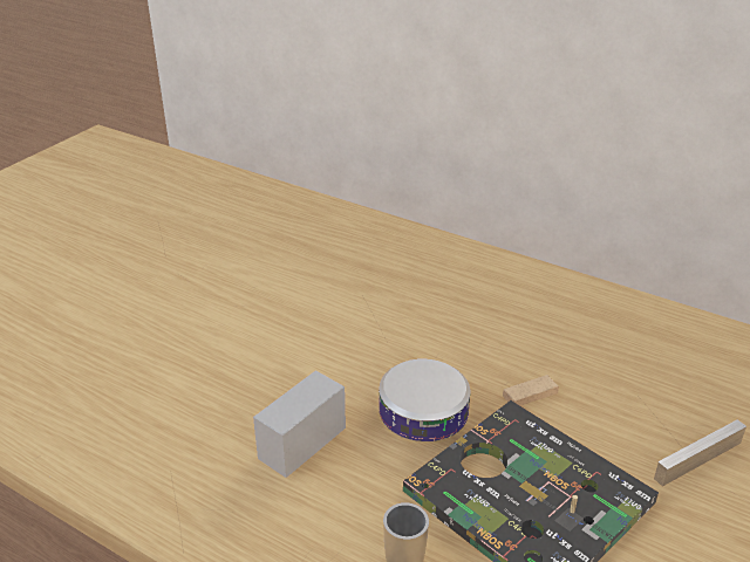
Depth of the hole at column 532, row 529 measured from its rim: 0.3 inches
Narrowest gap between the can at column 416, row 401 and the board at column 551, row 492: 0.5 inches
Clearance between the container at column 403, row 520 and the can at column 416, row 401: 4.2 inches
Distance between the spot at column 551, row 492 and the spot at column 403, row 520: 5.2 inches
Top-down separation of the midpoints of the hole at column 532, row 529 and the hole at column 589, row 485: 2.8 inches
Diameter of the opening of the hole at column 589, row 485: 0.6 inches
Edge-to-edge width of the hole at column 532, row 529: 0.7 inches
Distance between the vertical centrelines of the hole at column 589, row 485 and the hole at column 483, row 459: 3.6 inches
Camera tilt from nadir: 55 deg
